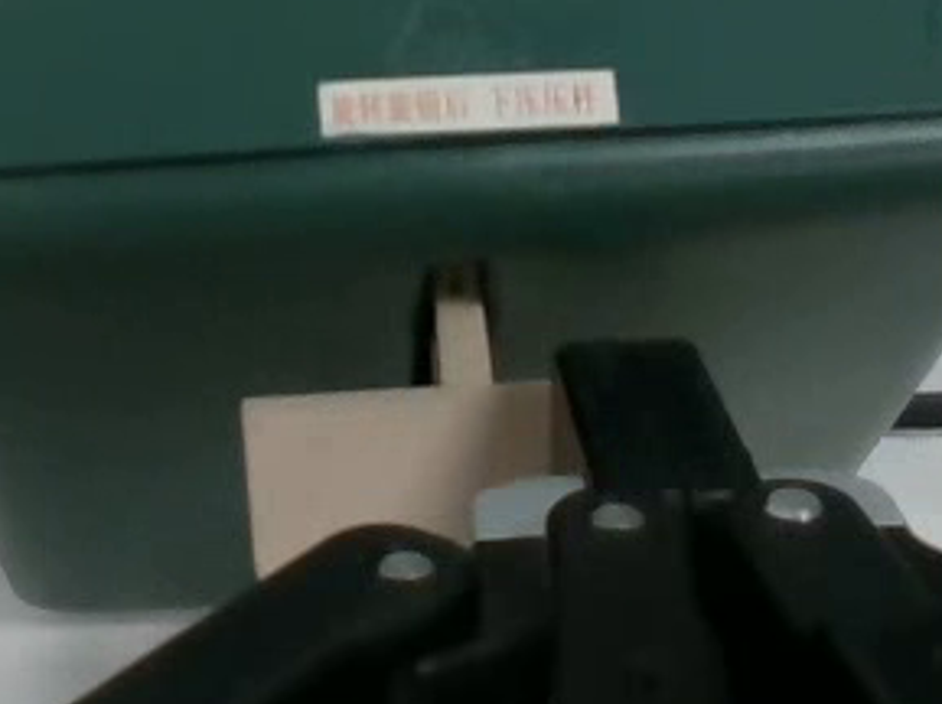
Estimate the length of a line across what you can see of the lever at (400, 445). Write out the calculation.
Real size ≈ 3.0 cm
Endpoints: (253, 536), (503, 382)
Apparent size = √((503 - 253)² + (536 - 382)²) = 294 px
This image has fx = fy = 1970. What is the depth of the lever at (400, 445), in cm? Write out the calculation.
Distance from the camera = focal length · real size / apparent size = 1970 · 3.0 / 294 = 20.1 cm
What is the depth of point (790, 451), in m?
0.264
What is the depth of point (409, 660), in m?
0.137
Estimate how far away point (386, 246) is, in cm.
19.3
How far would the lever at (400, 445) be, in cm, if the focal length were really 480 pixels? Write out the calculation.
Distance from the camera = focal length · real size / apparent size = 480 · 3.0 / 294 = 4.9 cm
